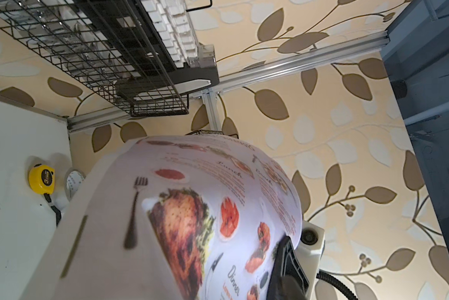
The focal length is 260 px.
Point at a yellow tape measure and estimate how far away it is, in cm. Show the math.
Position in the image: (41, 178)
Edge pixels: (41, 164), (41, 194)
Span in pixels = 194 - 164 = 30 px
Physical span: about 6.2 cm
Depth = focal length * physical span / span in pixels = 260 * 6.2 / 30 = 53.7 cm
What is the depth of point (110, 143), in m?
0.793
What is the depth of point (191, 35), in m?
0.241
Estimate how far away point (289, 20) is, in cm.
56.8
